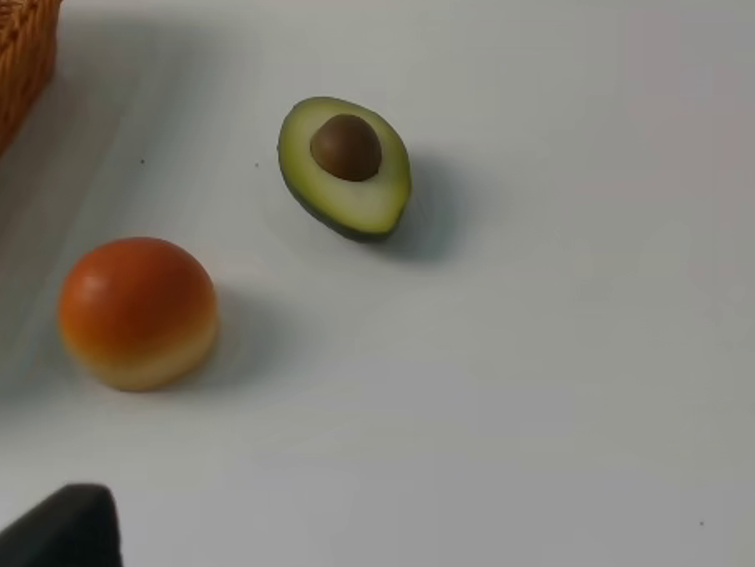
Only counting the approach direction, the halved avocado is forward of the fingertip plane by 0.326 m.
